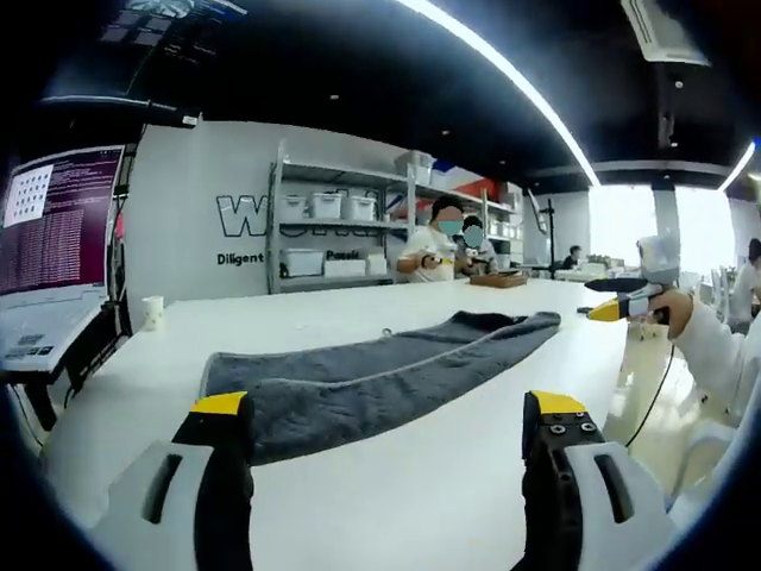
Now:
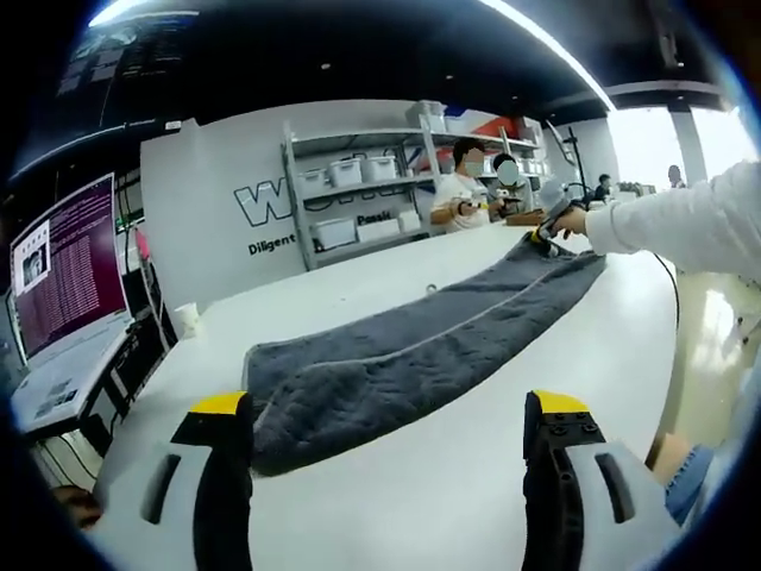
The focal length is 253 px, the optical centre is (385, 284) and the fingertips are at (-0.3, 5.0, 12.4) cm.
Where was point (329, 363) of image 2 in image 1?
[286, 380]
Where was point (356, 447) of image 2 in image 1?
[303, 456]
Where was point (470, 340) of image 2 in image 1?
[415, 381]
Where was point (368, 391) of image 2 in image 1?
[319, 410]
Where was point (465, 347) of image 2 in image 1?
[410, 386]
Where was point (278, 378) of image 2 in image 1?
[236, 386]
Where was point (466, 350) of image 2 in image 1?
[411, 388]
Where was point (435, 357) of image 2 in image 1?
[382, 391]
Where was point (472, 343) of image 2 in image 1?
[417, 383]
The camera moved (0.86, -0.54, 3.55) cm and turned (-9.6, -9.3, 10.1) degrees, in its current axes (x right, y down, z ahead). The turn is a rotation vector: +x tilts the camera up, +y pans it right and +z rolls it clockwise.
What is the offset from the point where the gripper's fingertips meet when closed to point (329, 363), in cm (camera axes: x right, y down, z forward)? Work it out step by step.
Same point in image 1: (286, 380)
Lens distortion: too large to triangulate
Depth ≈ 24.4 cm
Right of the camera ≈ -5.7 cm
Down from the camera ≈ 8.0 cm
From the fingertips = (right, down, depth) − fingertips = (-5.7, 8.0, 24.4) − (-0.3, 5.0, 12.4) = (-5.4, 3.0, 12.0) cm
Between the fingers? no
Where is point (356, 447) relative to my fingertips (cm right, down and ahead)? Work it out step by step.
Same point in image 1: (303, 456)
Lens distortion: too large to triangulate
Depth ≈ 17.7 cm
Right of the camera ≈ -2.4 cm
Down from the camera ≈ 13.5 cm
From the fingertips = (right, down, depth) − fingertips = (-2.4, 13.5, 17.7) − (-0.3, 5.0, 12.4) = (-2.1, 8.5, 5.3) cm
Between the fingers? no
